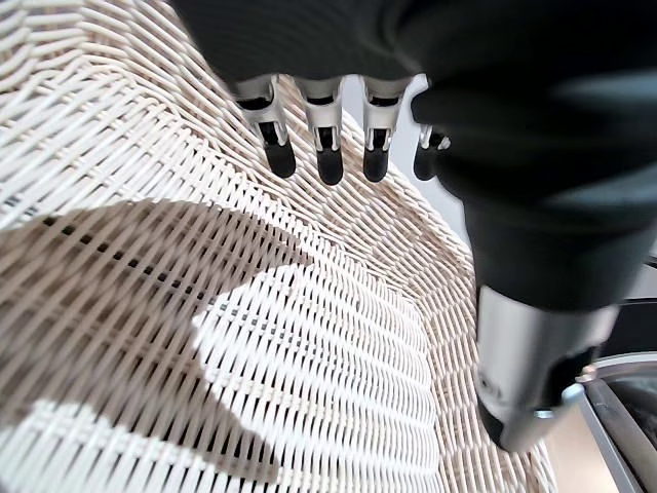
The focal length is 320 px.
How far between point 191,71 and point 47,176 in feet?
0.31

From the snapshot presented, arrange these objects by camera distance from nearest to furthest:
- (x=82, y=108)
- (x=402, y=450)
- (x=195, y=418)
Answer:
(x=195, y=418) → (x=82, y=108) → (x=402, y=450)

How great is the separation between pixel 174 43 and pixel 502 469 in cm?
30.5

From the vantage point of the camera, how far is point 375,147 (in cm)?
14.0

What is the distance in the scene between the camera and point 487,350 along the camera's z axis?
0.07m

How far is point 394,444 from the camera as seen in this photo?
0.639ft

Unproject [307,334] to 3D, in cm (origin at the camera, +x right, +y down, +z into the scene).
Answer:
(-1.7, 4.0, 18.6)

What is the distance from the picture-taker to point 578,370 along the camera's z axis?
6.7cm

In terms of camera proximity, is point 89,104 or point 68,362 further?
point 89,104

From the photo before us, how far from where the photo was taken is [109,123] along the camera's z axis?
152 mm

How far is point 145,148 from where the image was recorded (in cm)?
16.1

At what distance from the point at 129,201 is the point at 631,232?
169 millimetres

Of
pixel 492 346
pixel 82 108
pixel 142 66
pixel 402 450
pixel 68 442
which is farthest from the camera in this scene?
pixel 402 450

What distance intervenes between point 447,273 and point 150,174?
0.756 ft

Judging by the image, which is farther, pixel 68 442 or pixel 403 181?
pixel 403 181

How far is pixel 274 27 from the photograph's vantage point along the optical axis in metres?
0.06

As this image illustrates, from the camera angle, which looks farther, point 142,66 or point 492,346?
point 142,66

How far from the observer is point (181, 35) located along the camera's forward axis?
0.541 ft

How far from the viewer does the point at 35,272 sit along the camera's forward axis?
109 millimetres

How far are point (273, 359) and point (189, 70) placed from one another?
16.1 cm

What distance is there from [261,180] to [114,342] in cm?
13.1

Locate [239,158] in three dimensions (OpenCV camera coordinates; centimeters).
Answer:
(-6.1, -6.7, 20.3)

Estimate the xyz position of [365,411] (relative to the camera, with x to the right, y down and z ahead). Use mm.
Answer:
(18, 87, 191)
